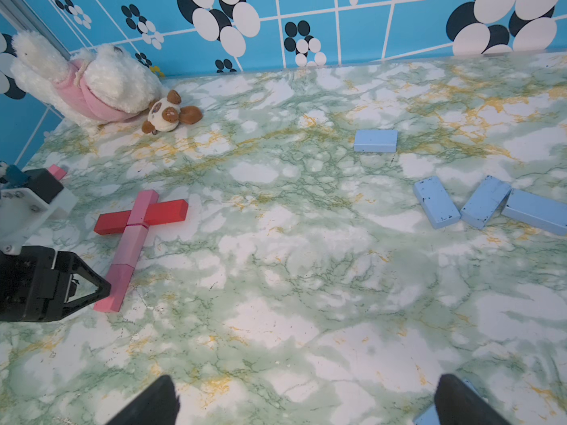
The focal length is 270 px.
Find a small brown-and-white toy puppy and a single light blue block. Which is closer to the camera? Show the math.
Small brown-and-white toy puppy: pixel (169, 111), depth ≈ 49.7 cm
Single light blue block: pixel (376, 141), depth ≈ 38.8 cm
Comparison: 38.8 < 49.7
Closer: single light blue block
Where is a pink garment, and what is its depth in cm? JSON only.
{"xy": [86, 101], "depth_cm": 48.9}
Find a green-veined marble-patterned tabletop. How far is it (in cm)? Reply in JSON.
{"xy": [316, 301], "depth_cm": 31.2}
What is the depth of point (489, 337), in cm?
26.4
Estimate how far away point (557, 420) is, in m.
0.227
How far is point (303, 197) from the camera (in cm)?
38.5
